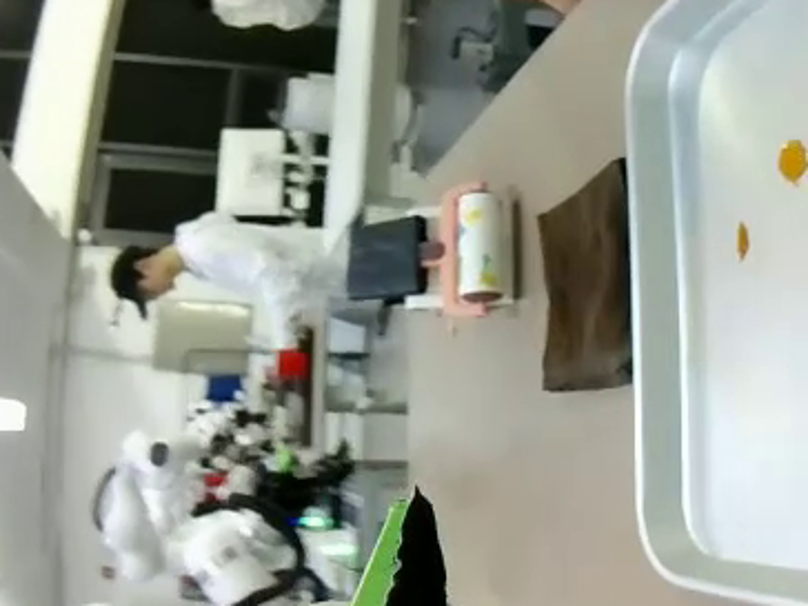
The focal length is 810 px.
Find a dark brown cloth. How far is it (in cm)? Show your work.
Location: (587, 229)
Edges: (581, 189), (589, 388)
Span in pixels = sqrt((589 - 581)^2 + (388 - 189)^2) = 199 px
Actual span ≈ 15.8 cm
Depth = focal length * actual span / span in pixels = 810 * 15.8 / 199 = 64.3 cm
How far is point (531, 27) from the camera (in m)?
2.488
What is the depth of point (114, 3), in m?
5.490
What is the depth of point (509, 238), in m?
0.796
